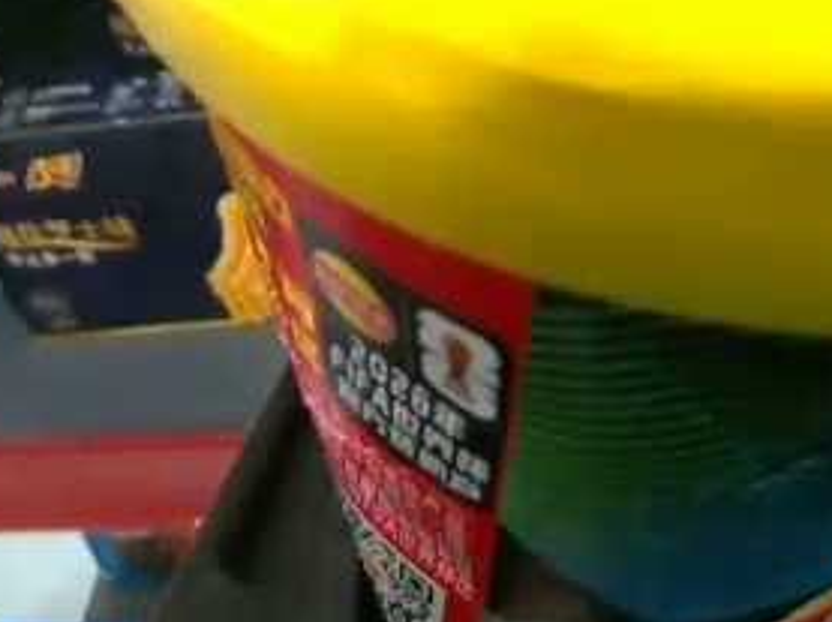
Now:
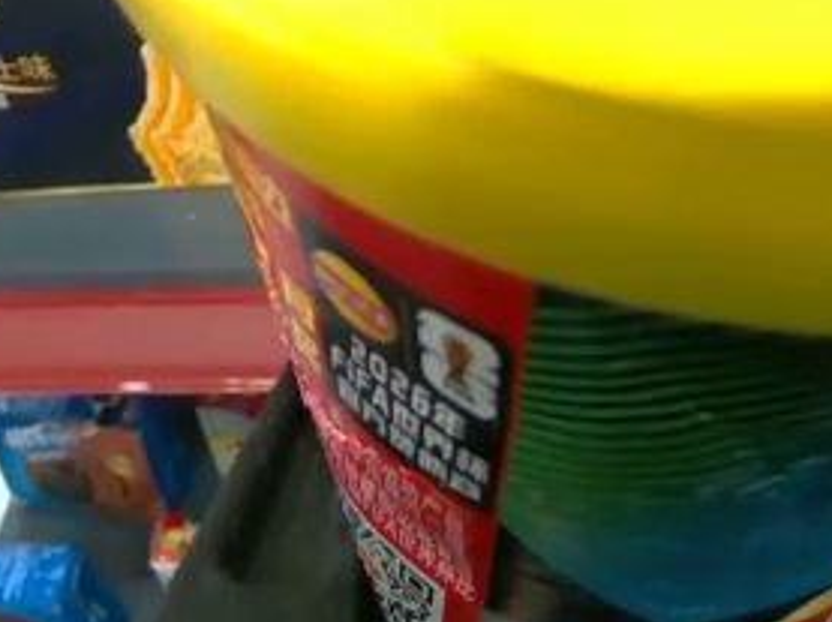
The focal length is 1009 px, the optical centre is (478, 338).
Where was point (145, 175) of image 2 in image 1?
[223, 314]
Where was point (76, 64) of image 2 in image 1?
[156, 224]
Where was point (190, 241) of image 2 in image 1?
[267, 380]
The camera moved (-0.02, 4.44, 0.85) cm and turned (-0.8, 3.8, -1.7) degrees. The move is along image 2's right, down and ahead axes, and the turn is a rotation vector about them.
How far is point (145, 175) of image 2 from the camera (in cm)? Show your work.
Match in image 1: (223, 314)
Lens distortion: small
Without the rotation = (223, 314) rotated by (0.8, -3.8, 1.7) degrees = (151, 291)
Disparity in y = 291 - 175 = 116 px
Pixels from centre = 291 - 338 = -47 px
Depth = (focal length * move down - pixels from centre * move ahead) / disparity = (1009 * 4.44 - (-47) * 0.85) / 116 = (4479.96 - (-39.95)) / 116 = 4519.91 / 116 = 39.0 cm
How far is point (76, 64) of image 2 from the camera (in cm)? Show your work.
Match in image 1: (156, 224)
Lens distortion: small
Without the rotation = (156, 224) rotated by (0.8, -3.8, 1.7) degrees = (84, 196)
Disparity in y = 196 - 64 = 132 px
Pixels from centre = 196 - 338 = -142 px
Depth = (focal length * move down - pixels from centre * move ahead) / disparity = (1009 * 4.44 - (-142) * 0.85) / 132 = (4479.96 - (-120.7)) / 132 = 4600.66 / 132 = 34.9 cm
